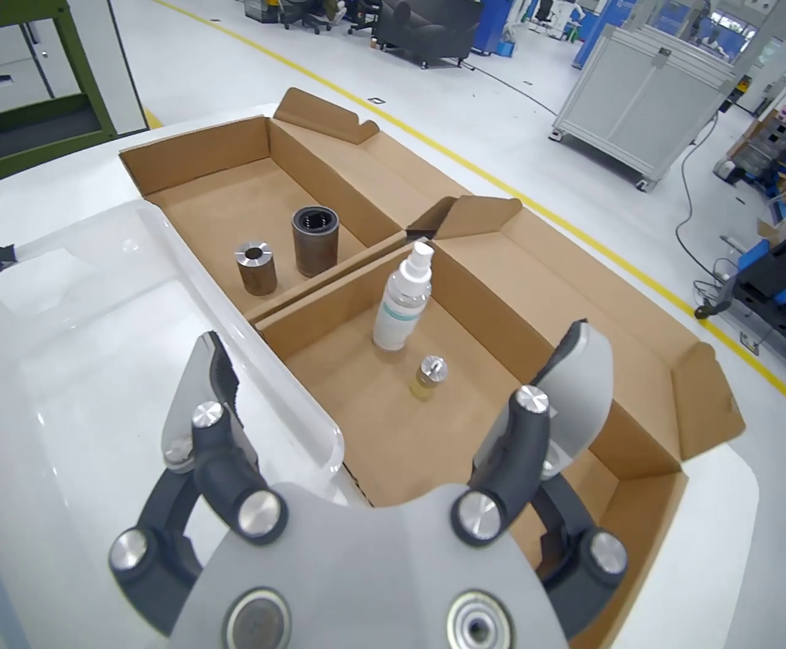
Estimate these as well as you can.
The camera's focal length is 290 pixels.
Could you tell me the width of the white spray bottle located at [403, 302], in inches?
1.6

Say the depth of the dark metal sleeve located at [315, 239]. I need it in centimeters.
31.6

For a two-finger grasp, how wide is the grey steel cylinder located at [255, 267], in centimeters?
3.7

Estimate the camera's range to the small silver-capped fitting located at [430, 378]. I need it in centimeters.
26.9

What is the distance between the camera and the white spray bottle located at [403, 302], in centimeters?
25.1

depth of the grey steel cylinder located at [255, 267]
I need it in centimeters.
30.4

